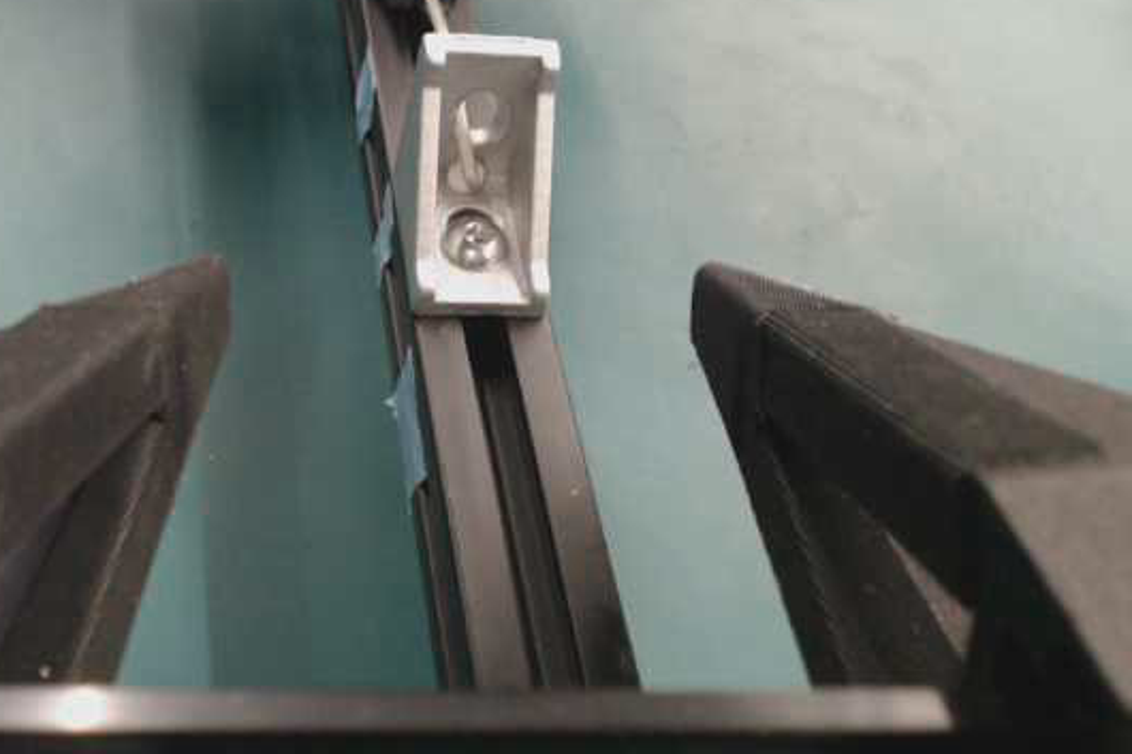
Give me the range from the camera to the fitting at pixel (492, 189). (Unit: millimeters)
Its depth is about 195 mm.
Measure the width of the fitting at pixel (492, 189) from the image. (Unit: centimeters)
Something like 2.3 cm.
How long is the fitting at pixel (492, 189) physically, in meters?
I make the fitting at pixel (492, 189) about 0.037 m.
